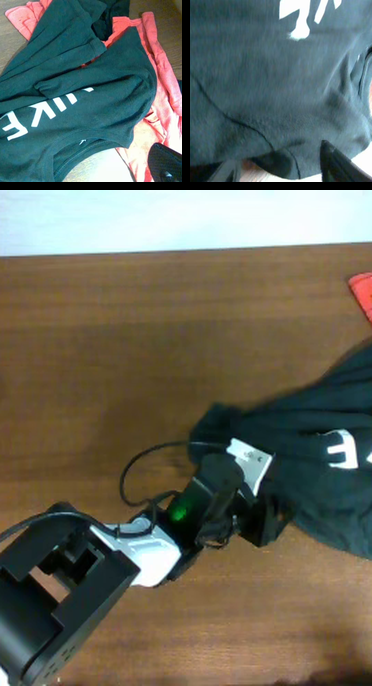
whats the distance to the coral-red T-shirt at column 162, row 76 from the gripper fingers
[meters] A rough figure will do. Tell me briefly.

That's about 0.42 metres.

